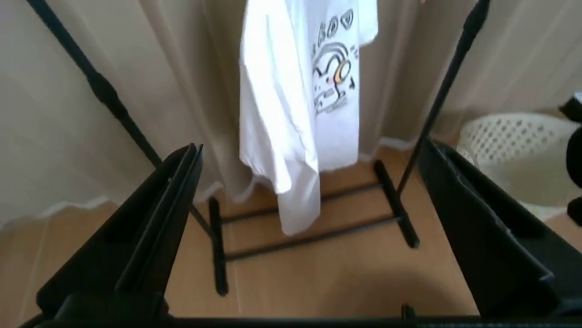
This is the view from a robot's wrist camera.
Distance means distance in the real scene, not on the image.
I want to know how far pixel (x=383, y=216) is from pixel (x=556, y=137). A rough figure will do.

65 centimeters.

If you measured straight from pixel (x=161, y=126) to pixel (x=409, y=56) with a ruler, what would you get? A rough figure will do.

86 centimeters.

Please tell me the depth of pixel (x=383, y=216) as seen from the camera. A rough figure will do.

122 centimeters.

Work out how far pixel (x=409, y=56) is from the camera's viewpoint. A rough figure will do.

100 centimeters.

